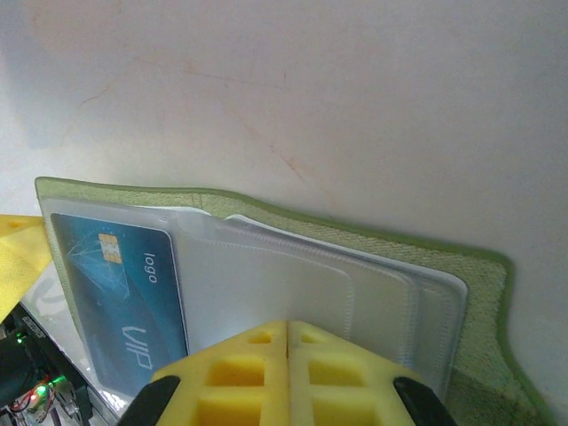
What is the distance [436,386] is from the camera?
8.4cm

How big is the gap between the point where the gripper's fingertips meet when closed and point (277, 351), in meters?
0.021

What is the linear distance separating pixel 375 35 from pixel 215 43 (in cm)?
4.7

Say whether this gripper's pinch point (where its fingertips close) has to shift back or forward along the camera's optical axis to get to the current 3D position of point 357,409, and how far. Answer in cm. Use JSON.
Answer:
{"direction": "back", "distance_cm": 3.4}

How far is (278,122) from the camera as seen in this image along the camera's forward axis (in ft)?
0.296

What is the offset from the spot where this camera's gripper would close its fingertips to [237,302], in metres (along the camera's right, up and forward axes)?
(-0.015, 0.006, 0.013)

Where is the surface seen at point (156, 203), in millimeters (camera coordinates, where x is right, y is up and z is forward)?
(-40, 3, 110)

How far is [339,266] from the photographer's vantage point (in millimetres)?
89

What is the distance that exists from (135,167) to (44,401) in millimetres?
369

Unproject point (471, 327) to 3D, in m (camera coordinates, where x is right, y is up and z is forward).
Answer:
(0.041, -0.025, 0.074)

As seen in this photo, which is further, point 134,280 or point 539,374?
point 134,280

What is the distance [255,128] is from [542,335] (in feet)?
0.262

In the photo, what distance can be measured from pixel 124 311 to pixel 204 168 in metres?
0.065

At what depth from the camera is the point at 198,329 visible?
0.118 metres

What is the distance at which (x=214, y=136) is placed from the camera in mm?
107

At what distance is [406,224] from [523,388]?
41mm

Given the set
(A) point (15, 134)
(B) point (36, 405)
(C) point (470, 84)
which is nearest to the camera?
(C) point (470, 84)

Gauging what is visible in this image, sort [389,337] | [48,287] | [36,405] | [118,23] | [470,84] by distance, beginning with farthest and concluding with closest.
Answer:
[36,405] → [48,287] → [118,23] → [389,337] → [470,84]

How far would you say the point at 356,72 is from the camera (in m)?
0.074

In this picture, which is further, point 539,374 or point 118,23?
point 118,23

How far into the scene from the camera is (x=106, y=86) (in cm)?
13.6

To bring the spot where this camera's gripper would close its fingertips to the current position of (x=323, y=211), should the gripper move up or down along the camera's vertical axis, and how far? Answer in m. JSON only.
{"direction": "up", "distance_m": 0.034}

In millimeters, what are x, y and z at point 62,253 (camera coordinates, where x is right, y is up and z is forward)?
(-86, -16, 136)

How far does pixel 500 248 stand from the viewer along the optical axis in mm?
67

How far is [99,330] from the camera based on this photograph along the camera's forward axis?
14.3 cm
